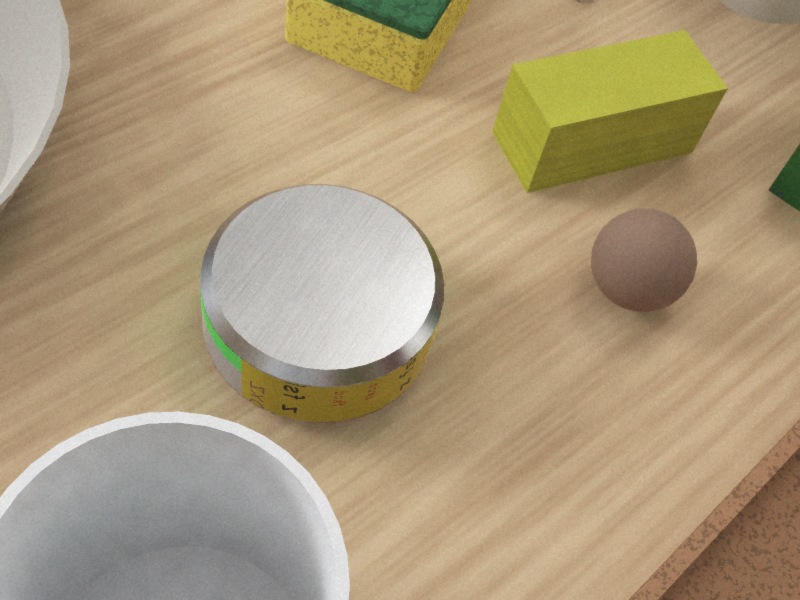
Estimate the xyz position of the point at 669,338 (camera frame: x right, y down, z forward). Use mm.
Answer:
(105, 15, 400)

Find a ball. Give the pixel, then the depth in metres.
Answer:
(644, 260), 0.374 metres

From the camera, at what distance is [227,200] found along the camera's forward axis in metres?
0.408

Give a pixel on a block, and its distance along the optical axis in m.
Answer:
(606, 109), 0.407 m

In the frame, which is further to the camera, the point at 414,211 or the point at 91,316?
the point at 414,211

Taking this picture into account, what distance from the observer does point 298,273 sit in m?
0.351

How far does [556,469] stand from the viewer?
36.3 centimetres

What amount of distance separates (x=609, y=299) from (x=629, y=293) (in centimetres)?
1.5

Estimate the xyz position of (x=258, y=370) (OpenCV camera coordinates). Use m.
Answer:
(-0.046, 0.023, 0.335)

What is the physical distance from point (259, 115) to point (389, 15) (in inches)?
2.71

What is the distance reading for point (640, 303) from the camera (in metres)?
0.384

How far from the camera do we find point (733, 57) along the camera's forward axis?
1.625 feet

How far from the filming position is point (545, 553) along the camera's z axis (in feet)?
1.132

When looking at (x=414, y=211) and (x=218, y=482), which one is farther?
(x=414, y=211)

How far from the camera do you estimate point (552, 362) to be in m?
0.387

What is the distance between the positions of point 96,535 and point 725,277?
0.266m

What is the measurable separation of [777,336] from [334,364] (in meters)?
0.187

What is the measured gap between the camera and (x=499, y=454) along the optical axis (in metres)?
0.363

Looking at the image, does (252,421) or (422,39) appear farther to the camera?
(422,39)
